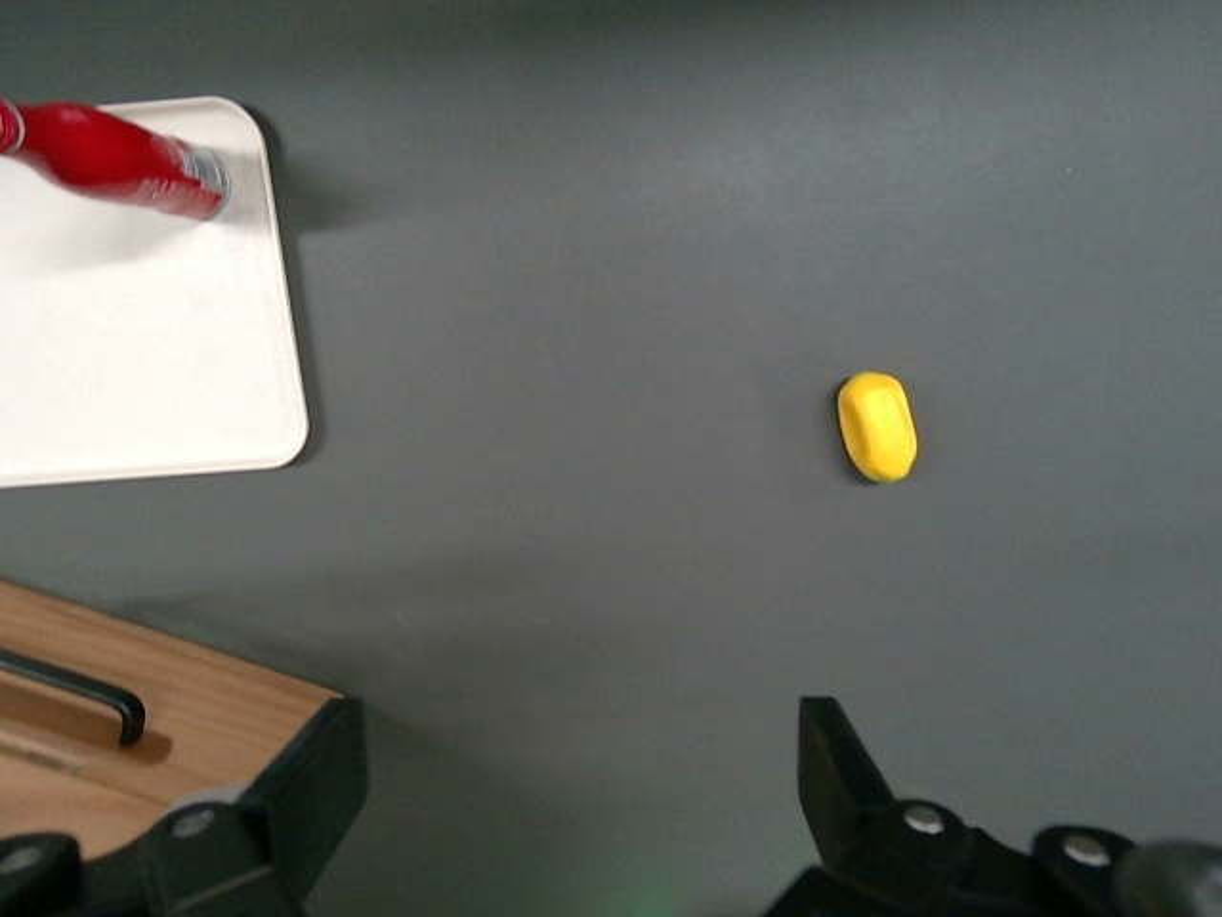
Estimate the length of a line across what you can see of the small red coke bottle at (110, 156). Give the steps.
Actual span ≈ 4.6 cm
Edges: (97, 197), (123, 121)
Span in pixels = √((123 − 97)² + (197 − 121)²) = 80 px
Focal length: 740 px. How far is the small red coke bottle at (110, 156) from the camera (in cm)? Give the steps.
Depth = focal length × actual span / span in pixels = 740 × 4.6 / 80 = 42.5 cm
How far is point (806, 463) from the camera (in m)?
0.560
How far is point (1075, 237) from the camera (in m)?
0.529
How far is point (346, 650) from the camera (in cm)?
59.0
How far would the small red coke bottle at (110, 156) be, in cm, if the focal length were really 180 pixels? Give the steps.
Depth = focal length × actual span / span in pixels = 180 × 4.6 / 80 = 10.3 cm
